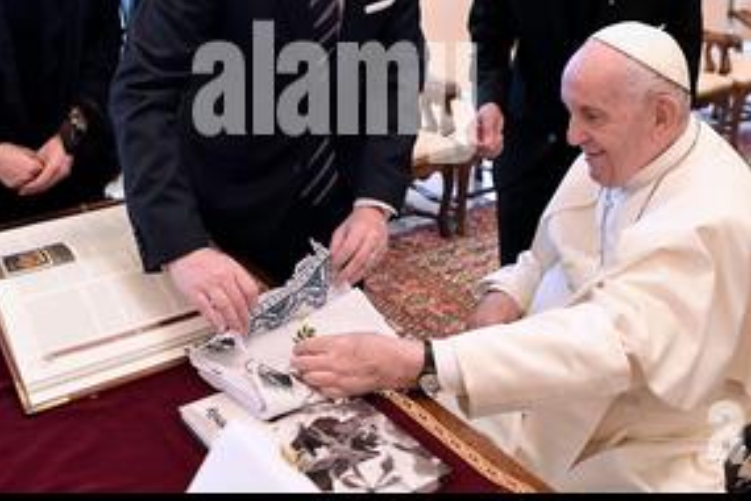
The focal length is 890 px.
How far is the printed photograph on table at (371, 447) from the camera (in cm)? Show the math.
Edge pixels: (288, 459), (441, 460)
Physical size: about 18.9 cm
Size in pixels = sqrt((441 - 288)^2 + (460 - 459)^2) = 153 px
Depth = focal length * physical size / size in pixels = 890 * 18.9 / 153 = 109.9 cm
